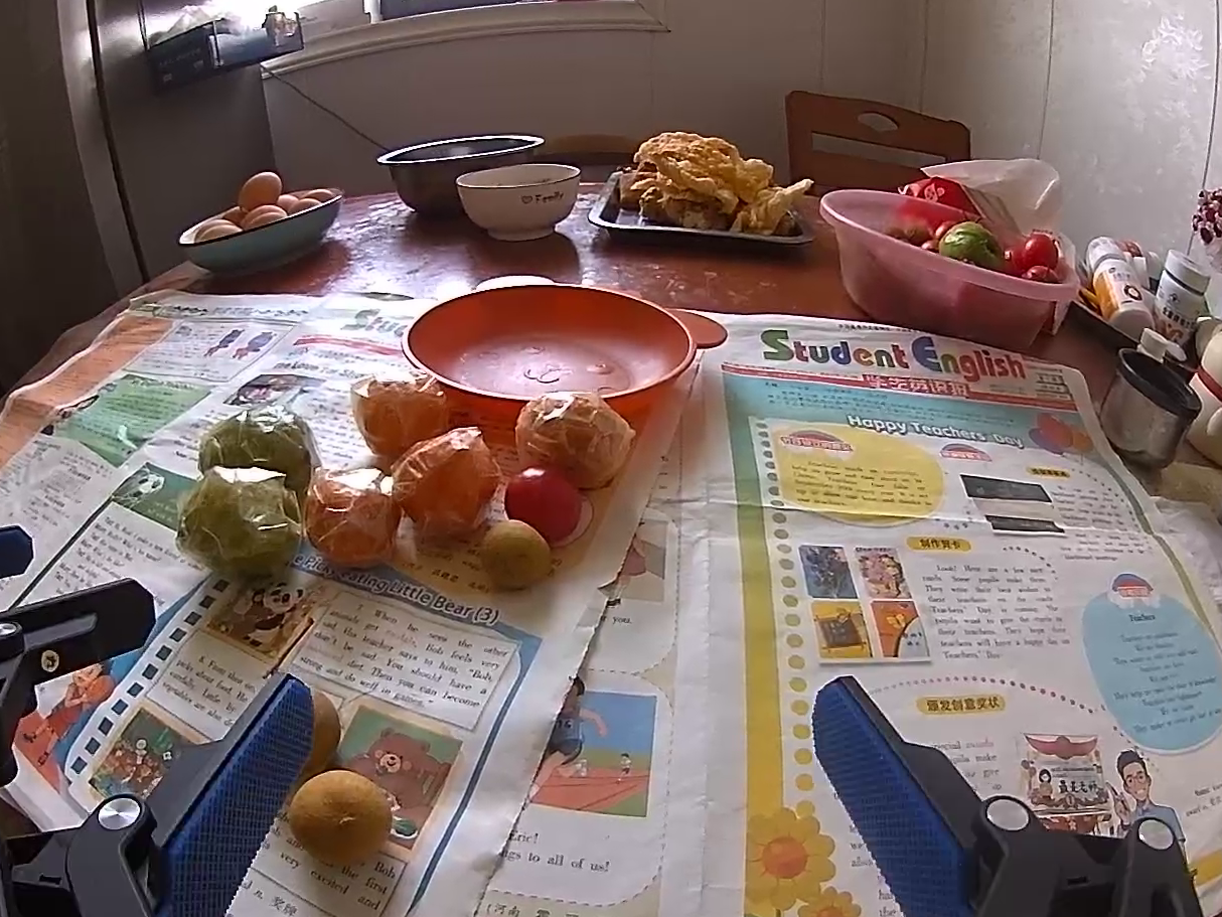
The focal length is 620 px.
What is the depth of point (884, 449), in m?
0.274
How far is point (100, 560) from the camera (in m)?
0.232
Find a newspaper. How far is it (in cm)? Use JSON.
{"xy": [445, 673], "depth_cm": 19.1}
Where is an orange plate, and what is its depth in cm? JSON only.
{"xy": [511, 346], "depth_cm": 35.3}
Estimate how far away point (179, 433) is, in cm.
30.4
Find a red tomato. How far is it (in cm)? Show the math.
Position in the image: (540, 496)
Endpoints: (511, 479), (579, 523)
Size in pixels = sqrt((579 - 511)^2 + (523 - 479)^2) = 81 px
Real size ≈ 3.0 cm
Depth = focal length * real size / size in pixels = 620 * 3.0 / 81 = 23.0 cm
